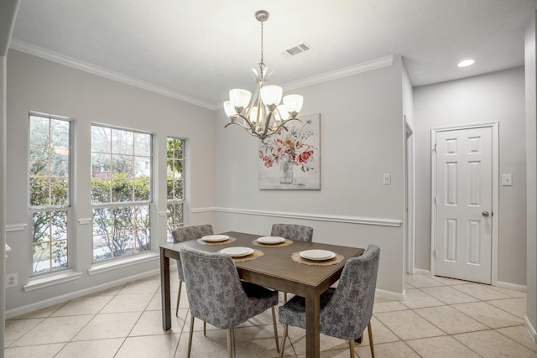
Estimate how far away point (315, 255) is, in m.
1.902
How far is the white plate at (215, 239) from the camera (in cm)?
245.1
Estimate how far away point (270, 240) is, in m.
2.369
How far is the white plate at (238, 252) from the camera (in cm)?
200.4
